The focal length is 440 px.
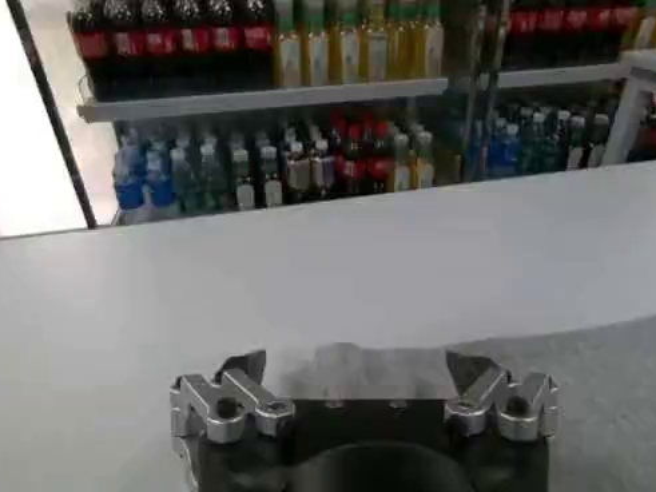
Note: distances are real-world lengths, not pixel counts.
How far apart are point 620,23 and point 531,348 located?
1.314m

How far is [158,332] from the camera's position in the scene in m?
0.266

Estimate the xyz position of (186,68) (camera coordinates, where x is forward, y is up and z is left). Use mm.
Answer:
(1022, 409, 328)

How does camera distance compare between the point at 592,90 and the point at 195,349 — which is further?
the point at 592,90

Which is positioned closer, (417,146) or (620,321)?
(620,321)

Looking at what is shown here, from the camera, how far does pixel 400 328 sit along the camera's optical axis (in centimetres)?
26.4

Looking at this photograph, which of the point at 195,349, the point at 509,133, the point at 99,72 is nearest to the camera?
the point at 195,349

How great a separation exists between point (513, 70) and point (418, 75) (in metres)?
0.252

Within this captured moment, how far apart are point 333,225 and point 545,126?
1.137 meters

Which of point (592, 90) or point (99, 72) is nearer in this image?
point (99, 72)

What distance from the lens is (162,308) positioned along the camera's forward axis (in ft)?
0.937

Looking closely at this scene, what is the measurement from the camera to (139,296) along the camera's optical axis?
297 mm

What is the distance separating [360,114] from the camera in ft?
4.179

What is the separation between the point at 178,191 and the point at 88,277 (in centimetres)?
86.1

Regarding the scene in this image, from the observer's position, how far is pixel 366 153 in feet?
3.904

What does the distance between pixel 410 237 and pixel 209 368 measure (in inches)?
7.32

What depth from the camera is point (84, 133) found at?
1474mm

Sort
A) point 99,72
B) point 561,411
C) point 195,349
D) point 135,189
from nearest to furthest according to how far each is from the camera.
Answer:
1. point 561,411
2. point 195,349
3. point 99,72
4. point 135,189

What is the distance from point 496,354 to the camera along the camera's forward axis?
242mm

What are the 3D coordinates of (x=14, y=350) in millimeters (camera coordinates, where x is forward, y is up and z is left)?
(256, -61, 183)

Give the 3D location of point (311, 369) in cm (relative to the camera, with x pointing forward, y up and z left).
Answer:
(23.8, -6.7, 0.9)

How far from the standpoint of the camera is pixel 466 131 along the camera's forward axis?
44.15 inches

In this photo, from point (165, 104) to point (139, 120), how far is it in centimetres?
33.0
